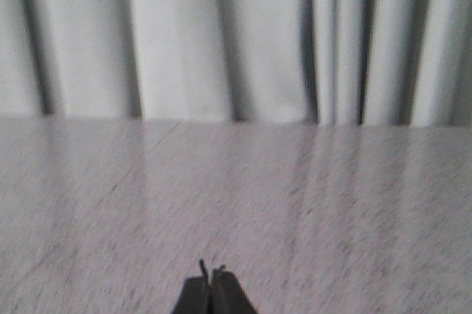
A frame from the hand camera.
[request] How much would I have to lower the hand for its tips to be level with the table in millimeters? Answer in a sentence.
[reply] The fingertips are 97 millimetres off the table.
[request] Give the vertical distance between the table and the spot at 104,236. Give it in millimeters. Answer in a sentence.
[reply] Measured up from the table, the spot at 104,236 is at 0 millimetres.
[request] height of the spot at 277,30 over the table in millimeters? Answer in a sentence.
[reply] Measured up from the table, the spot at 277,30 is at 112 millimetres.
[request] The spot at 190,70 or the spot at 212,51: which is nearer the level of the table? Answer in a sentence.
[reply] The one that's lower is the spot at 190,70.
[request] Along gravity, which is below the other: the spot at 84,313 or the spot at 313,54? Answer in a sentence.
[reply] The one that's lower is the spot at 84,313.
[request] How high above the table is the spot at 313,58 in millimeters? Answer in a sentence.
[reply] Measured up from the table, the spot at 313,58 is at 75 millimetres.
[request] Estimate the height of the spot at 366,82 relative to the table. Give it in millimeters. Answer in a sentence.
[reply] The spot at 366,82 is 45 millimetres above the table.
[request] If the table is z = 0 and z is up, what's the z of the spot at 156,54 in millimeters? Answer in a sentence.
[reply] Measured up from the table, the spot at 156,54 is at 86 millimetres.
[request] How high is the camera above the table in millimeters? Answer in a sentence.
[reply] The camera is 171 millimetres above the table.
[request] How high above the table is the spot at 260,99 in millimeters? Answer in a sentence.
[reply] The spot at 260,99 is 19 millimetres above the table.
